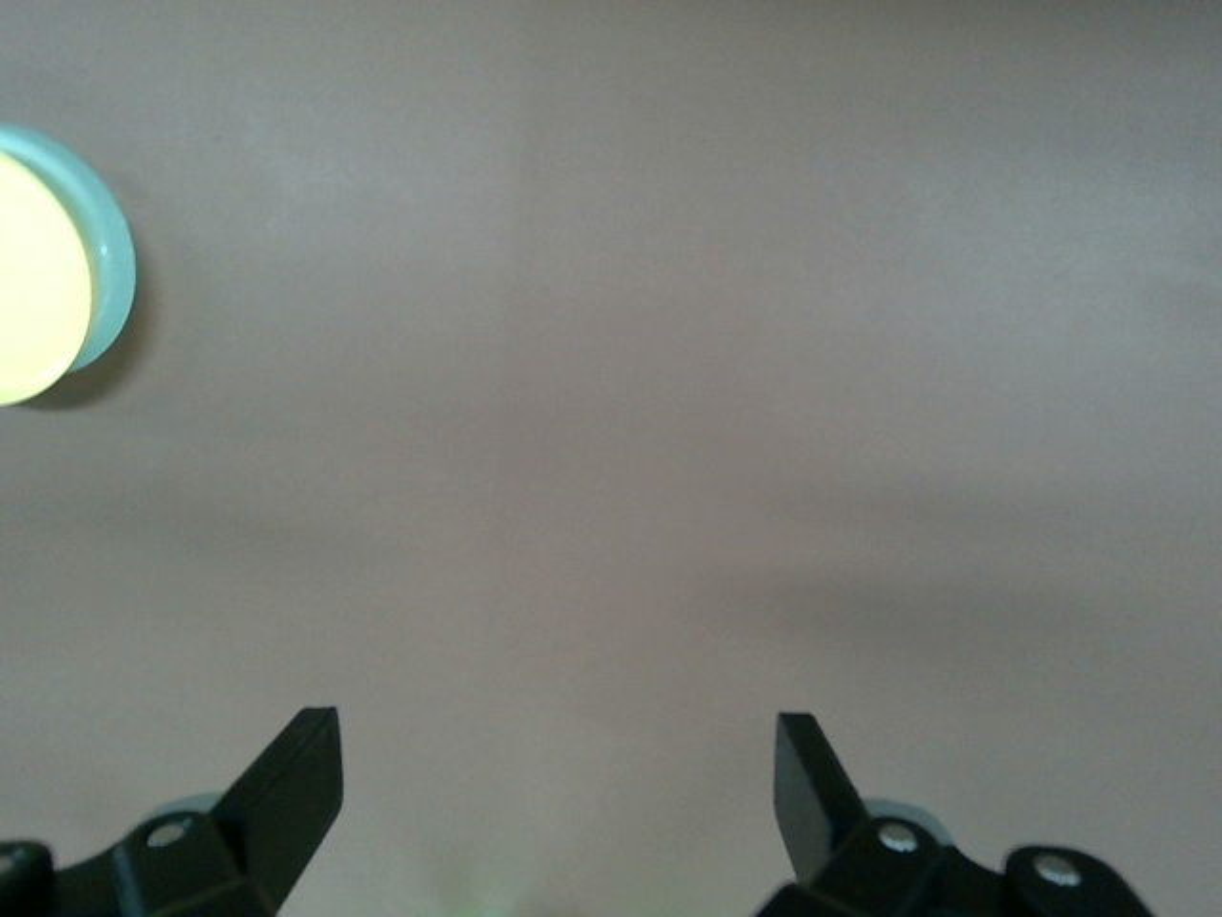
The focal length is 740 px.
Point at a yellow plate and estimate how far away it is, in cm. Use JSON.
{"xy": [44, 262], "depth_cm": 50.3}
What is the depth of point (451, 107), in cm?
52.2
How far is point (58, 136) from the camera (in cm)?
53.2
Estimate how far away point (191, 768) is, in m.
0.640
